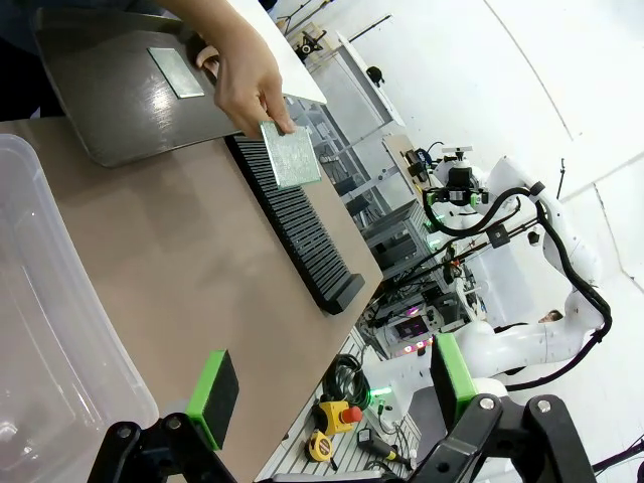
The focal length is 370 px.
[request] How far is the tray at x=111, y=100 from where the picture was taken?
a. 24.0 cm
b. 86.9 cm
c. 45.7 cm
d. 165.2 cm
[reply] c
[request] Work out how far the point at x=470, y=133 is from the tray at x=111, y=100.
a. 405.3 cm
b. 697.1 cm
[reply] a
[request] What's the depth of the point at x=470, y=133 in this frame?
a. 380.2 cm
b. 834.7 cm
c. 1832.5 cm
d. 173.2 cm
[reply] a
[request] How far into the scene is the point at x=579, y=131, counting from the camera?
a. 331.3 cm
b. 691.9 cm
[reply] a
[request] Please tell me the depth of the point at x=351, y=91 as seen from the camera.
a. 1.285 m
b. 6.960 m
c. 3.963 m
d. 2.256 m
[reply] c
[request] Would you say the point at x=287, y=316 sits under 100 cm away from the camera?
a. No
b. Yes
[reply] b
